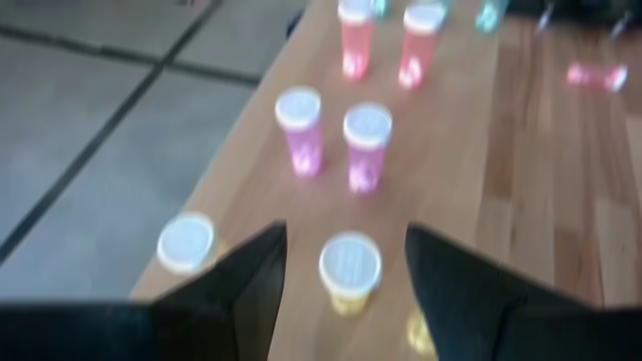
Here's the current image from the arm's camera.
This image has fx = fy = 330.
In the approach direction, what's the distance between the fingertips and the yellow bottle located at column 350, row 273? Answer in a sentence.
Depth-wise, along the approach, the yellow bottle located at column 350, row 273 lies in front of the fingers by 1.8 cm.
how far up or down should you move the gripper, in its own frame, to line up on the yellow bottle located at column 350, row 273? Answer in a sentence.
The up/down move of the end effector in its own frame that lines it up with the yellow bottle located at column 350, row 273 is 2.6 cm down.
